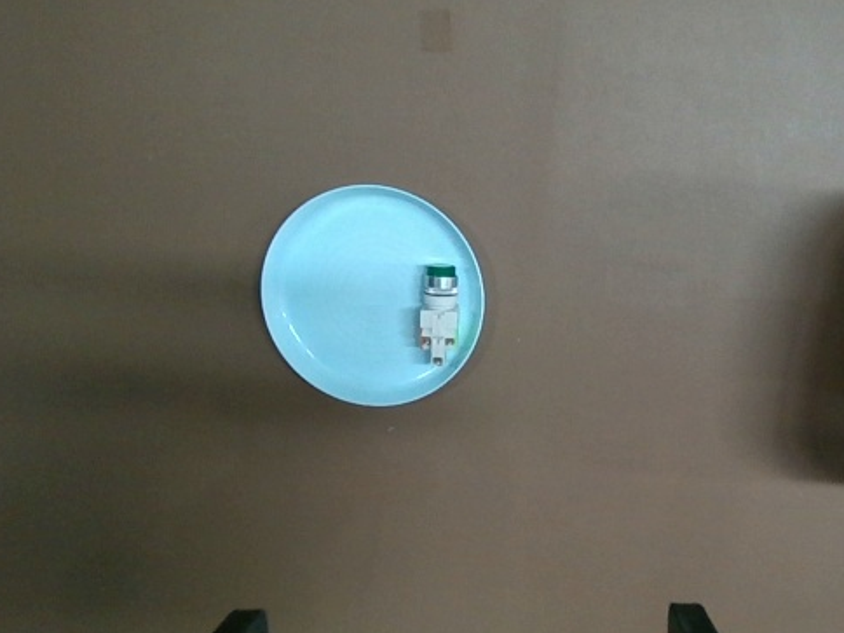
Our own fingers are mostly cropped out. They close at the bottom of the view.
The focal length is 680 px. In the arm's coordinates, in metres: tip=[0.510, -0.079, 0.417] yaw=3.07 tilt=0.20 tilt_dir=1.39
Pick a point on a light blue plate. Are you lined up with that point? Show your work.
Light blue plate: at (347, 258)
Going straight down, the gripper lands at: (513, 296)
Error right in the picture ≈ -0.139 m
Error up in the picture ≈ 0.035 m
Picture right, in the arm's axes = (cos(yaw), sin(yaw)) = (cos(3.07), sin(3.07)) = (-0.997, 0.072)
Picture up, in the arm's axes = (-sin(yaw), cos(yaw)) = (-0.072, -0.997)
Move = error right × picture right + error up × picture up = -0.139 × (-0.997, 0.072) + 0.035 × (-0.072, -0.997) = (0.136, -0.045) m
Target = tip + move = (0.510, -0.079) + (0.136, -0.045) = (0.646, -0.124) m
Distance to move = √(0.136² + (-0.045)²) = 0.143 m
Lined up (within 0.02 m)? 0.143 ≥ 0.02, so no
